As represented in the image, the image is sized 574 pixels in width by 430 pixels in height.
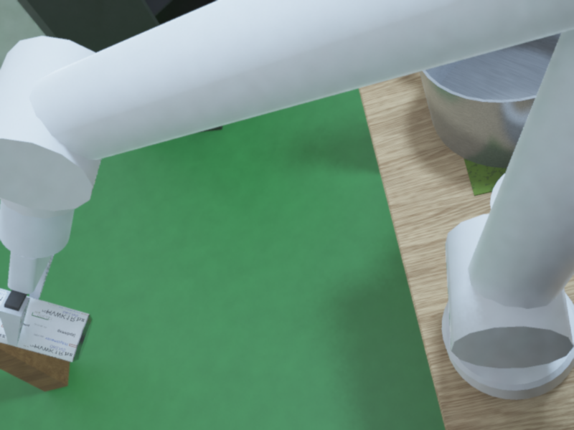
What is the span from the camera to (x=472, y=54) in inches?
12.35

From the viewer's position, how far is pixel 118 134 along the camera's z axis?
43.4 cm

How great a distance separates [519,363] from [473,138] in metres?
0.261

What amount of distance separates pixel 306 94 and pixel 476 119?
0.369m

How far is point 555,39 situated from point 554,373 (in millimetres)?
422

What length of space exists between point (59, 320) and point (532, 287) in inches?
18.54

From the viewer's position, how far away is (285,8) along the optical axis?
0.330m

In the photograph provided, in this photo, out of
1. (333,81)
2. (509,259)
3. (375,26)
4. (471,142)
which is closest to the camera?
(375,26)

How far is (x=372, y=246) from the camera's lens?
5.546 feet

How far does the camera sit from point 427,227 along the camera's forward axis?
2.377 feet

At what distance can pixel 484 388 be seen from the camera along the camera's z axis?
596 mm

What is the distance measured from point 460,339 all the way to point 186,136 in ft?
5.648

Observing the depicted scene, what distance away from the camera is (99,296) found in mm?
1892

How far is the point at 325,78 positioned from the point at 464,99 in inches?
14.06

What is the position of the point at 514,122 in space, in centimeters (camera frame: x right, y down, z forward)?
(23.0, -9.4, 66.0)

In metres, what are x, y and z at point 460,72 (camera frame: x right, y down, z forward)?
(0.219, -0.180, 0.820)

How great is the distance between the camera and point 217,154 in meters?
2.046

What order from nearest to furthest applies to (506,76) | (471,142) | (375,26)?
1. (375,26)
2. (471,142)
3. (506,76)

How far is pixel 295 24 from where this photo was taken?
12.85 inches

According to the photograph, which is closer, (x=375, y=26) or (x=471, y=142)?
(x=375, y=26)

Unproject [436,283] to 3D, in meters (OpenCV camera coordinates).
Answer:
(0.157, 0.072, 0.686)

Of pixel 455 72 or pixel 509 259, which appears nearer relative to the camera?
pixel 509 259
